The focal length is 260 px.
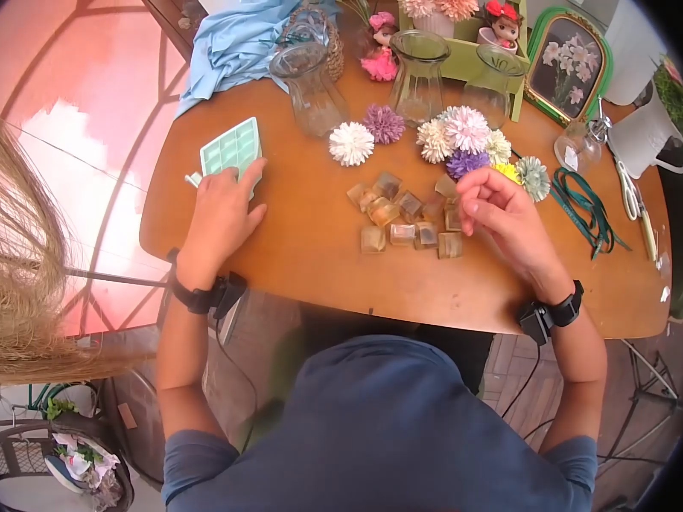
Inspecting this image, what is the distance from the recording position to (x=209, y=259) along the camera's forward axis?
0.285 metres

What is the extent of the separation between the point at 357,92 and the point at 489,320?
16.53 inches

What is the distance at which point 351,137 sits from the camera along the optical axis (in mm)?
340

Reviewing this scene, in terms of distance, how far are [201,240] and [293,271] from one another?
0.134 m

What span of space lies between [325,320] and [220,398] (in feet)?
3.649

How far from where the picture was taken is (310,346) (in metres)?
0.573

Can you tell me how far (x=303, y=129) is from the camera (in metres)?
0.396

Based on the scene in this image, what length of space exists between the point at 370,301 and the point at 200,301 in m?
0.218

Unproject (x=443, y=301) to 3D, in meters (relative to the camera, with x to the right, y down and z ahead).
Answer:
(0.136, 0.059, 0.326)

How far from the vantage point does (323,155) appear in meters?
0.385

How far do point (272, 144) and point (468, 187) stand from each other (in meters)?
0.326

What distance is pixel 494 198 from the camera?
0.247 meters

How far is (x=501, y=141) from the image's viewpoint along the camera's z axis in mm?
304

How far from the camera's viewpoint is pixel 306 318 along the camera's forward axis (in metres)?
0.565

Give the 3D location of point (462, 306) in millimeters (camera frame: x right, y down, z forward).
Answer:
(164, 67, 323)

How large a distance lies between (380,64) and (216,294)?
0.446 m

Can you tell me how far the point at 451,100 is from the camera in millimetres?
325

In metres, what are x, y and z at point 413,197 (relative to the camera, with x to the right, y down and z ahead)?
(0.098, -0.078, 0.341)
